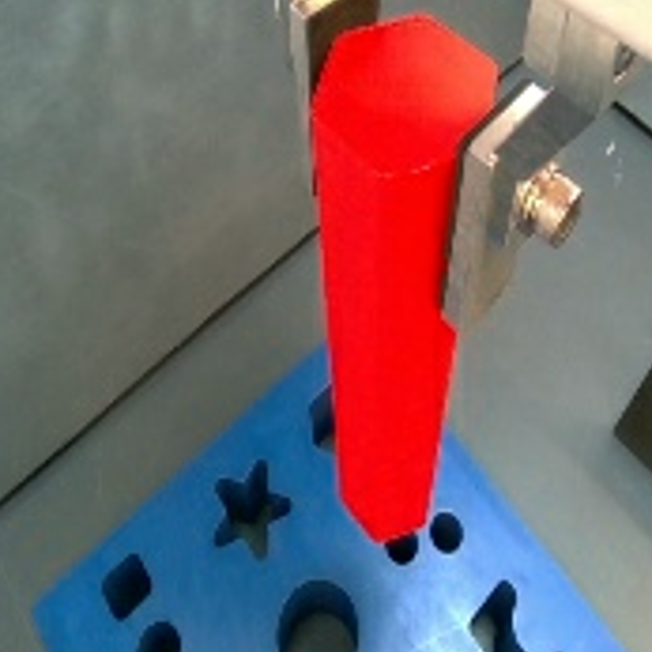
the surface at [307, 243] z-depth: 49.5 centimetres
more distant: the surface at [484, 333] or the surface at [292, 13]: The surface at [484, 333]
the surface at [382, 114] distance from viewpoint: 13.0 centimetres
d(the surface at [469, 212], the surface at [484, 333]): 34.3 centimetres
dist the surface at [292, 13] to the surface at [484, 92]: 4.7 centimetres
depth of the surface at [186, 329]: 44.6 centimetres
